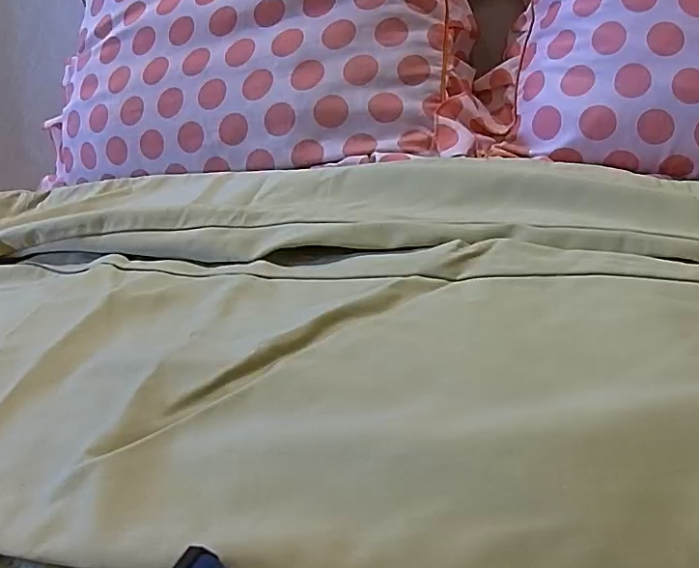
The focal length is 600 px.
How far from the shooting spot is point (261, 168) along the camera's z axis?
1.671 feet

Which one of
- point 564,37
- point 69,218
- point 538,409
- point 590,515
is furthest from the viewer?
point 564,37

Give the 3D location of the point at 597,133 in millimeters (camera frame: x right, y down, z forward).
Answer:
(183, -122, 421)

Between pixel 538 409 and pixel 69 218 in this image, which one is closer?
pixel 538 409

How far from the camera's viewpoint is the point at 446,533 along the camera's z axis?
0.112 m

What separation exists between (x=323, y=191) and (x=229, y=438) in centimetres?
25.2

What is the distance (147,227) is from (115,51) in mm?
325

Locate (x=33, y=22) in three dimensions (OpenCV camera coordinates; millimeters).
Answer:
(-454, -375, 687)

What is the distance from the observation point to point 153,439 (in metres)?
0.161

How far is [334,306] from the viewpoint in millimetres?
232

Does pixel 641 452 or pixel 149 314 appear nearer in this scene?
pixel 641 452

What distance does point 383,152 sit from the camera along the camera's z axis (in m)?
0.474

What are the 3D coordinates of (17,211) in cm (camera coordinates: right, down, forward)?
(-35.8, -9.1, 56.3)

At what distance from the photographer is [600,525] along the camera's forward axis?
0.344ft

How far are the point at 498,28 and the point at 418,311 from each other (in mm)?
428

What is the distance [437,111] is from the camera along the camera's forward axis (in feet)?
1.581

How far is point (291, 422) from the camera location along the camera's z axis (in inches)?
6.33

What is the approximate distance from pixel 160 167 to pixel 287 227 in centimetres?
28.8

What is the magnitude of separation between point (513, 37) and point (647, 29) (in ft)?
0.501

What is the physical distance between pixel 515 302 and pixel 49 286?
0.243 metres

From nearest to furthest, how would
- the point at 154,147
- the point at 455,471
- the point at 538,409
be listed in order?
the point at 455,471 < the point at 538,409 < the point at 154,147

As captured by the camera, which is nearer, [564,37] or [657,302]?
[657,302]

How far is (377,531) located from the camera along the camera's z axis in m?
0.117
